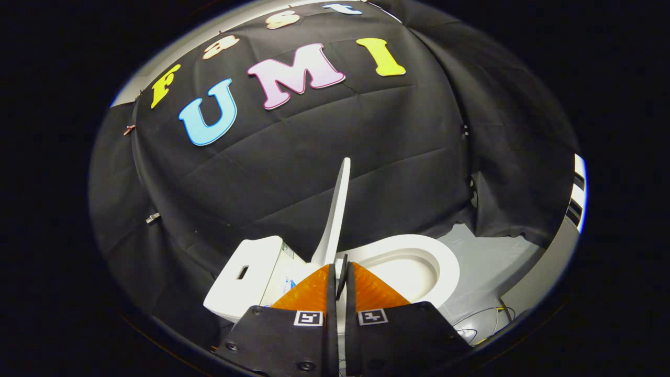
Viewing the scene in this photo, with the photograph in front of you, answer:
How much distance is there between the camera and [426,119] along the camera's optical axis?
2.207ft

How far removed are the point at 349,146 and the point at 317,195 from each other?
27.0 cm

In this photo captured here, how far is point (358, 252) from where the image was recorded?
1.833 ft

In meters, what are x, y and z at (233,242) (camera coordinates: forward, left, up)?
(0.748, 0.555, -0.285)

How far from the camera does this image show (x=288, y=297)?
0.084 meters

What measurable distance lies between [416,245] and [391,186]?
0.368m

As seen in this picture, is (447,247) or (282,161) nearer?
(447,247)

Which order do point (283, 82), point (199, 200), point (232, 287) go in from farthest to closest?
point (199, 200) > point (283, 82) > point (232, 287)

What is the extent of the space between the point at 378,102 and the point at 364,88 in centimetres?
9.3

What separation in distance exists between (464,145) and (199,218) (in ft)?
5.000

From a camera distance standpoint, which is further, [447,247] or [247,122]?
[247,122]

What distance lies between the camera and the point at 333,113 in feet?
2.037

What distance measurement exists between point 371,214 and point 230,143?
74.2cm

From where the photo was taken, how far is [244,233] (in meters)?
0.731

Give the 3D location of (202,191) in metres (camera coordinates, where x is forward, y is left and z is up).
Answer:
(0.619, 0.641, 0.019)

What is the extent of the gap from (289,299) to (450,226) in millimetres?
1094

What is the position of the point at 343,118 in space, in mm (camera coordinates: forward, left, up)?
(632, -15, 360)

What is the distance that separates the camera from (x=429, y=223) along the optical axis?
0.901 meters

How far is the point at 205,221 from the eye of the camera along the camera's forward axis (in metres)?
0.680

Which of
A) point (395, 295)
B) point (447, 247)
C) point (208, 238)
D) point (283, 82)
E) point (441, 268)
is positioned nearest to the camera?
point (395, 295)

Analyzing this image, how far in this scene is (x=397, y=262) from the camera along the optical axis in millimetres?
543

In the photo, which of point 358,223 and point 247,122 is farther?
point 358,223

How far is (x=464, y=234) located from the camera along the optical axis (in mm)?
785
